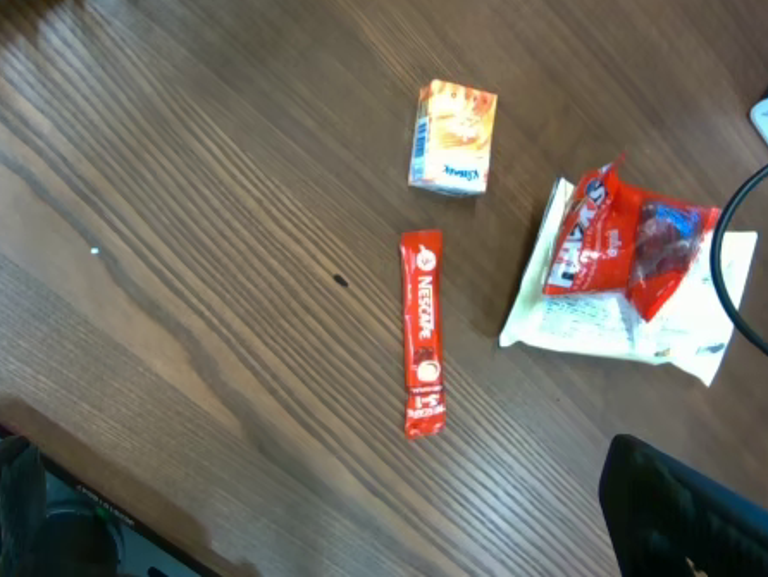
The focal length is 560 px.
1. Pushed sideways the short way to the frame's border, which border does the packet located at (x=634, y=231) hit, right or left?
Right
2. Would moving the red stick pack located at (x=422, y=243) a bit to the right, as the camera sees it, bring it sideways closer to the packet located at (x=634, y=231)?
Yes
